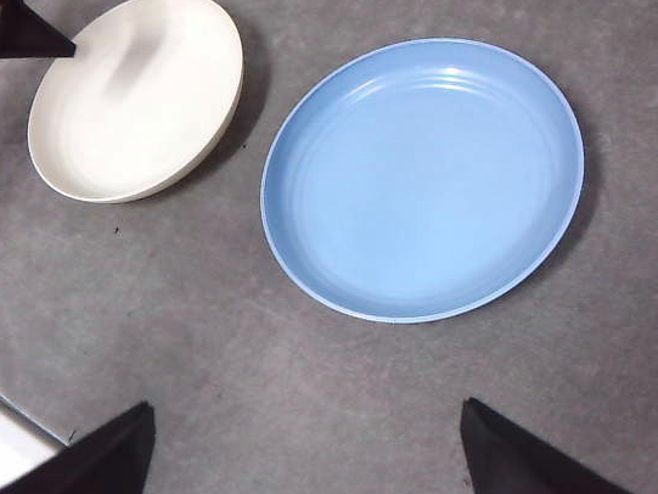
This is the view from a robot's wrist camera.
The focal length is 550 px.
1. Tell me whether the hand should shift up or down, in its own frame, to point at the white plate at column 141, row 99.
Shift up.
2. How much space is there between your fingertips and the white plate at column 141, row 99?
Around 16.3 in, I'd say.
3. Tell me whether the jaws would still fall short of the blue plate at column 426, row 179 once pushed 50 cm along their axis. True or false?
false
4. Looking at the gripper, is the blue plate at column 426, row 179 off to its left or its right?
From what I can see, right.
